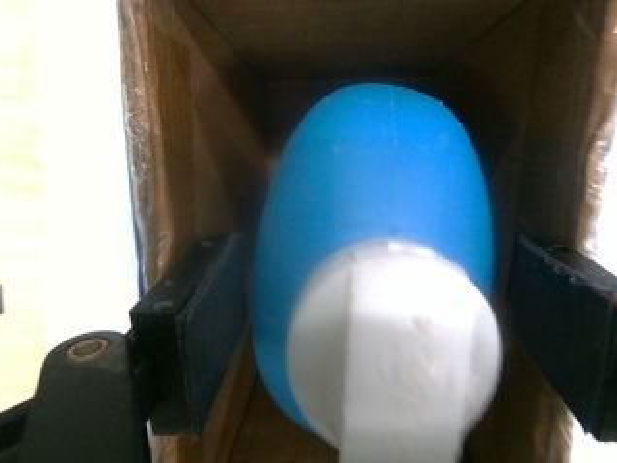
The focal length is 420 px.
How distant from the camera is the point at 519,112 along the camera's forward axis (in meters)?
0.114

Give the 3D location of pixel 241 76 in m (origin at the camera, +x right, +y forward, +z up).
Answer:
(-0.026, 0.170, 0.062)

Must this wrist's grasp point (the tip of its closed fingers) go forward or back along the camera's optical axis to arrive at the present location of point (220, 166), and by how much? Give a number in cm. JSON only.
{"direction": "forward", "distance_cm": 2.7}

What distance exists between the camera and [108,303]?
0.283 metres

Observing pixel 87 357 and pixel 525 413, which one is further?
pixel 525 413

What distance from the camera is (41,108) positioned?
269mm

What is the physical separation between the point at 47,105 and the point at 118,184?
6.3cm

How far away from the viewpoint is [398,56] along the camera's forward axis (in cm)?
17.7

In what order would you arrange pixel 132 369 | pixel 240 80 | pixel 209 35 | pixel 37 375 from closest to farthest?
pixel 132 369 → pixel 209 35 → pixel 240 80 → pixel 37 375

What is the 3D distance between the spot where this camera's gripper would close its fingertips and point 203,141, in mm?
58

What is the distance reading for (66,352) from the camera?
0.064 meters

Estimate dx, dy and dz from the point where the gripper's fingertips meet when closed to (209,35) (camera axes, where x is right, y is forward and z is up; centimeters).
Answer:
(-4.6, 1.5, 6.7)

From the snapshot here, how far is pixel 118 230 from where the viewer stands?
0.274 m

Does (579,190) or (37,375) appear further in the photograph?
(37,375)

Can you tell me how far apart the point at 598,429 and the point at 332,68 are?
17.8cm

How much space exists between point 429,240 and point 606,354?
3.2 centimetres

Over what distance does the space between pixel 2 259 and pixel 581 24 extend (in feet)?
1.113

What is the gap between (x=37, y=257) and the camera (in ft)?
0.945

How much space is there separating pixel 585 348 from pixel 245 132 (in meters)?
0.145

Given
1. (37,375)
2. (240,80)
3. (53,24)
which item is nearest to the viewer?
(240,80)

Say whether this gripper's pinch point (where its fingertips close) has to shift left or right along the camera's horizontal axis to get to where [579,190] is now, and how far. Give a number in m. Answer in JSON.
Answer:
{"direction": "right", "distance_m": 0.042}

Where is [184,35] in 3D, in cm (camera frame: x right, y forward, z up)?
(-3.1, 10.7, 4.9)

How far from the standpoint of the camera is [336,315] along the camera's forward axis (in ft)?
0.198

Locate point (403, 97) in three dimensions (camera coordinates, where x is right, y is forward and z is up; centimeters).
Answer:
(1.9, 8.3, 2.7)

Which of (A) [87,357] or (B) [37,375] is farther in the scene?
(B) [37,375]

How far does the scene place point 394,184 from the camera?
0.073 m
